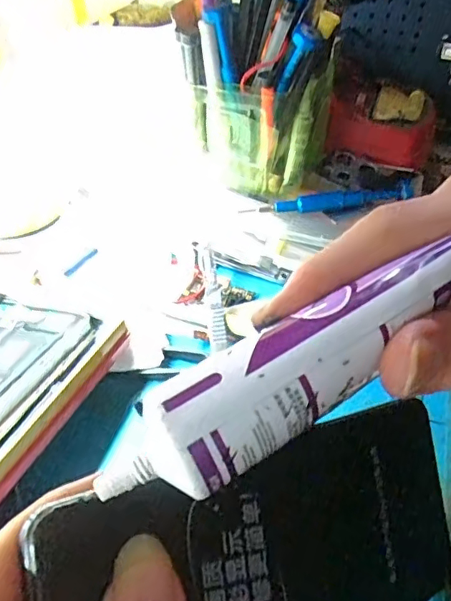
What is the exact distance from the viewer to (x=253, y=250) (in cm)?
35.8

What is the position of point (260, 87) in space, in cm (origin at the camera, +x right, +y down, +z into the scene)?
(2.1, -12.7, 30.9)

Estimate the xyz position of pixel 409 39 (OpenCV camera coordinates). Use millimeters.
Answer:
(154, -217, 426)

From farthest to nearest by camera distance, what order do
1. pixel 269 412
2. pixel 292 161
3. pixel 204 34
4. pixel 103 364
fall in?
pixel 292 161
pixel 204 34
pixel 103 364
pixel 269 412

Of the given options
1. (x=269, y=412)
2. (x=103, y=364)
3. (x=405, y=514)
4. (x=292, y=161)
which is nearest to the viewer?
(x=269, y=412)

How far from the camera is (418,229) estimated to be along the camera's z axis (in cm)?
14.8

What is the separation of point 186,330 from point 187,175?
0.122m

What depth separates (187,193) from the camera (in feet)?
1.235

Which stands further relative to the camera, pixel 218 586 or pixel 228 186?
pixel 228 186

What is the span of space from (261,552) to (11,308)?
211mm

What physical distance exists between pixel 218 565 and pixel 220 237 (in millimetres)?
239

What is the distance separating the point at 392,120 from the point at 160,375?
26.8 cm

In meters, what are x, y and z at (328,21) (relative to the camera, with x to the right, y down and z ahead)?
(0.057, -0.154, 0.283)

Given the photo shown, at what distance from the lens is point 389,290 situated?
5.38 inches

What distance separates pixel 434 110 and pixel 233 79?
0.801 feet

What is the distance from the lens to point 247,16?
30.8cm

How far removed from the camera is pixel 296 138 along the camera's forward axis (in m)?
0.339

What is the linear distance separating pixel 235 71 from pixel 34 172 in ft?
0.504

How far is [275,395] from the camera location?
127mm

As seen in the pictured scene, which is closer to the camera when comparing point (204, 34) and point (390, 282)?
point (390, 282)

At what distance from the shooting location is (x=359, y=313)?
0.134 meters

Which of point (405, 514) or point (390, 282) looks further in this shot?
point (405, 514)

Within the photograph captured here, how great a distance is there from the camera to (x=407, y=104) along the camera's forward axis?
40.7 cm
